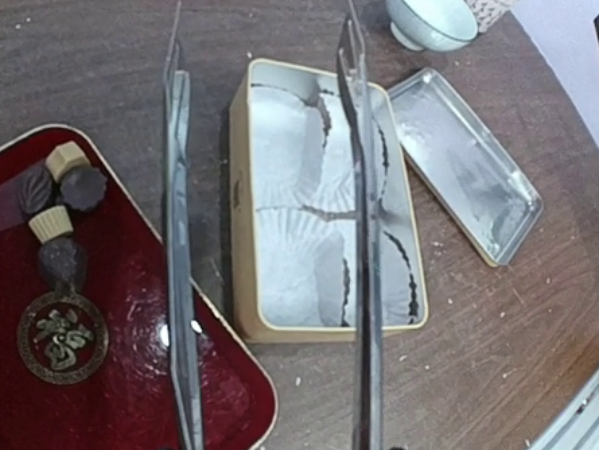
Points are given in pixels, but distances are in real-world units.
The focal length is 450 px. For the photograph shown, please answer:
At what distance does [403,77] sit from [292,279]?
259 millimetres

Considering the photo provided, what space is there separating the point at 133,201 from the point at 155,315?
0.233 feet

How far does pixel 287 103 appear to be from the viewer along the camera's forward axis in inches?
13.89

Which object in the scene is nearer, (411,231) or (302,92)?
(411,231)

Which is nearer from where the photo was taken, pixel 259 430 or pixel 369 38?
pixel 259 430

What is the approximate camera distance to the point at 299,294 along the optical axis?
0.990 ft

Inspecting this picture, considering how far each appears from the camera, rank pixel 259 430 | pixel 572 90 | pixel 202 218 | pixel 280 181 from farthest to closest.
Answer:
pixel 572 90, pixel 280 181, pixel 202 218, pixel 259 430

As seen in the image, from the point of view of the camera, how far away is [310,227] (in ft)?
1.02

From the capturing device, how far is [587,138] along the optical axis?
0.58 metres

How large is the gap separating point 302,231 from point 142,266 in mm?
111

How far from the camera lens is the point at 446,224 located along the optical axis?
386 mm

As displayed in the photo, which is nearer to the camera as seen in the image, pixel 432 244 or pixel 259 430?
pixel 259 430

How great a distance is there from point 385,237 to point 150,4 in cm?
28.4

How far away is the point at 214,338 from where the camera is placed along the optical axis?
26.6 centimetres

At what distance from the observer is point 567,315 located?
414 mm

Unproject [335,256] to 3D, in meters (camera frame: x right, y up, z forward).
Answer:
(0.024, -0.021, 0.297)

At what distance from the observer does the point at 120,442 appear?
22.4 cm

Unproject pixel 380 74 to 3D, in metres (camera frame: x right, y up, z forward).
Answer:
(0.081, 0.149, 0.430)

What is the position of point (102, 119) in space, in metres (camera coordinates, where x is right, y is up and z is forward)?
(-0.140, 0.077, 0.299)

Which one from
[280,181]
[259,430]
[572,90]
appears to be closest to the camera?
[259,430]

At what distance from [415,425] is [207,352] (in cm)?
16.1

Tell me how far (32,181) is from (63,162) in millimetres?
23

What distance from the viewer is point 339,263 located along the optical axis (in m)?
0.29
